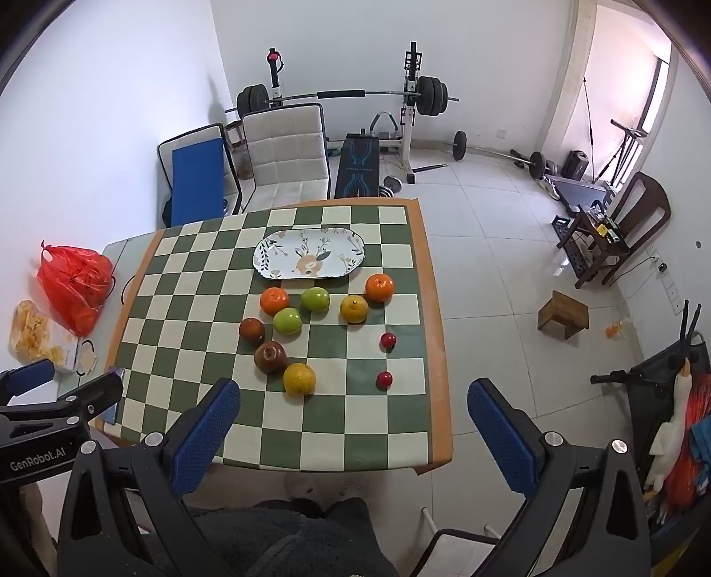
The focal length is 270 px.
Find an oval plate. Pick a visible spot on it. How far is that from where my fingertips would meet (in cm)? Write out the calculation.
Where the fingertips would meet: at (355, 377), depth ≈ 12.9 cm
Oval plate: at (302, 253), depth ≈ 67.9 cm
Ahead = object depth − fingertip depth = 67.9 − 12.9 = 55.0 cm
Right of the fingertips ≈ -12.9 cm
Down from the fingertips ≈ -15.8 cm
Straight-line distance = √(ahead² + right² + down²) = √(55.0² + (-12.9)² + (-15.8)²) = 58.7 cm
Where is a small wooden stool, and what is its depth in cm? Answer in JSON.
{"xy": [561, 309], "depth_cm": 116.4}
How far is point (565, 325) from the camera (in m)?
1.26
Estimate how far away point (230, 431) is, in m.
0.47
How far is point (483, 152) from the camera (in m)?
2.29
